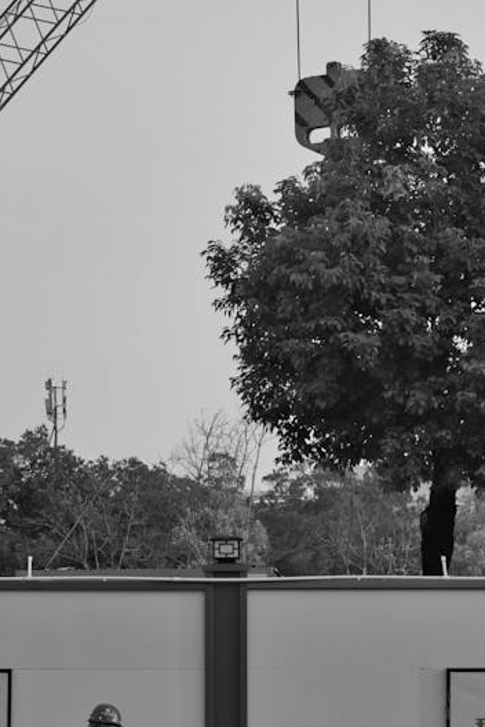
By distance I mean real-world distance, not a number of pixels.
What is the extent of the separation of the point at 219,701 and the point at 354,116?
60.8 ft

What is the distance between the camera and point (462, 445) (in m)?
33.8

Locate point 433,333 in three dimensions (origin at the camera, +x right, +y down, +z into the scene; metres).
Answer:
(3.03, -0.47, 33.79)

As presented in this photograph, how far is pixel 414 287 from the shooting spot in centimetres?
3361

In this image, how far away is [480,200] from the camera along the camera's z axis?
34499 millimetres

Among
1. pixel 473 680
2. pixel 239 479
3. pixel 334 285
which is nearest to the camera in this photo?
pixel 473 680

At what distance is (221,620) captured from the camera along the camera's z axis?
59.3 ft

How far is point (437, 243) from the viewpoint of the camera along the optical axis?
33.8 meters

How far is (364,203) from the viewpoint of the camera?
33614 mm

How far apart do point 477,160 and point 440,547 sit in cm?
634

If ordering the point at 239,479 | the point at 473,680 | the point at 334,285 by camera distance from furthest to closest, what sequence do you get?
the point at 239,479, the point at 334,285, the point at 473,680

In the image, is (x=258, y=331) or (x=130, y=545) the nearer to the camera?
(x=258, y=331)

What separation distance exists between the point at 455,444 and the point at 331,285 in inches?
129

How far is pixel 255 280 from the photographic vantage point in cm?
3496

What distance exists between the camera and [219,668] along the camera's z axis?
18.0 meters

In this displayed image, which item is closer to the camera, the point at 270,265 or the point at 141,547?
the point at 270,265

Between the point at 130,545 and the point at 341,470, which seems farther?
the point at 130,545

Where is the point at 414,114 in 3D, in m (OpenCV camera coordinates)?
(2.80, -4.05, 34.85)

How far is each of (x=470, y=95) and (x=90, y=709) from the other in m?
18.5

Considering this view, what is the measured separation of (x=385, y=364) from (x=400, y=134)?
391 centimetres

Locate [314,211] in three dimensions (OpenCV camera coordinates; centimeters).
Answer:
(121, -254, 3565)

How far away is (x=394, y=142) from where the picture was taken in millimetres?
34828

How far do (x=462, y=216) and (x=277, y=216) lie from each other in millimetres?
3473
